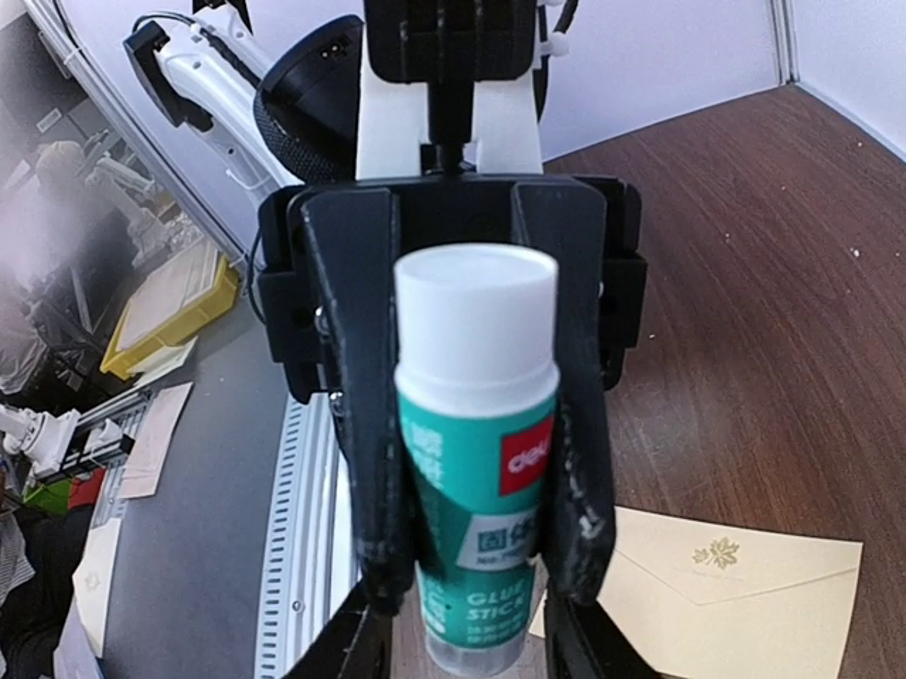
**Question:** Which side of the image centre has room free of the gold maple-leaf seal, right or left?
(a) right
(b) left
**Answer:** b

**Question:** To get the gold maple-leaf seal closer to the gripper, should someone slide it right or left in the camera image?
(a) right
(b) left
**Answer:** b

